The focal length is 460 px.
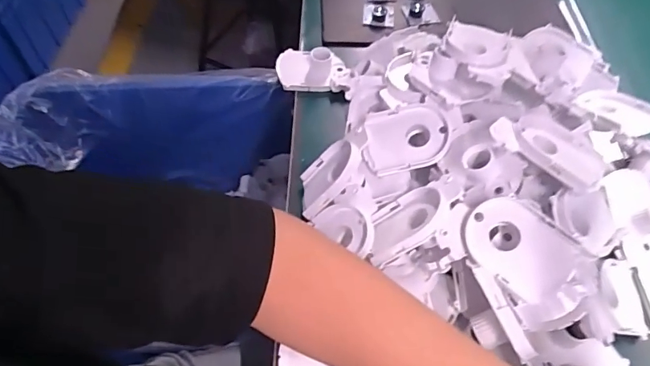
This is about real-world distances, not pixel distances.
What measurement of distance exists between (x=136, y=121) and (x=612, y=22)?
5.165ft

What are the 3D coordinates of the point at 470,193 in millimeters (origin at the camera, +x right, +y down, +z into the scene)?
(131, 10, 410)

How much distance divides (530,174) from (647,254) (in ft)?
0.51

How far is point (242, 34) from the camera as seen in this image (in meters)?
1.62

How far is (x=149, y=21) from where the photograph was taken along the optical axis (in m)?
1.68

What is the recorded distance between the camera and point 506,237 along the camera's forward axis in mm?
404

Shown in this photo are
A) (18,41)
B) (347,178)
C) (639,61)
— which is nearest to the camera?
(347,178)

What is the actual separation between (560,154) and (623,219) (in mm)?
134

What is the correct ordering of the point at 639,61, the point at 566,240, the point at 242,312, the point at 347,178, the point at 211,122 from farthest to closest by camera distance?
the point at 639,61, the point at 211,122, the point at 347,178, the point at 566,240, the point at 242,312

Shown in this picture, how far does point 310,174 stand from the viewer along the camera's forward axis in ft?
1.60

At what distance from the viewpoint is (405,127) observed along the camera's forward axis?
0.47m

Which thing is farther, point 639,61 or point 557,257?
point 639,61

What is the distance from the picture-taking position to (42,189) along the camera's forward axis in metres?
0.23

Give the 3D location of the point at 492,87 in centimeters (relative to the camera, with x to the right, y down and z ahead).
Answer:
(16.6, -9.4, 45.2)

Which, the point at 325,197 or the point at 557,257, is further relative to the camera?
the point at 325,197

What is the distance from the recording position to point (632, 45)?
1.54 meters

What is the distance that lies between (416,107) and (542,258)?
0.19 metres

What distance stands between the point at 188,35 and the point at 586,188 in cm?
157.7

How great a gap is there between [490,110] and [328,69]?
213mm

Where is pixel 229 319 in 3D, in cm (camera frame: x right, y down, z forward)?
(-6.0, 8.6, 28.7)

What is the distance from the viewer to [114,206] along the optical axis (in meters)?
0.26

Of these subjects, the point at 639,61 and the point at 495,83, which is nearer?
the point at 495,83

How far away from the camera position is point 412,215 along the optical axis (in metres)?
0.42
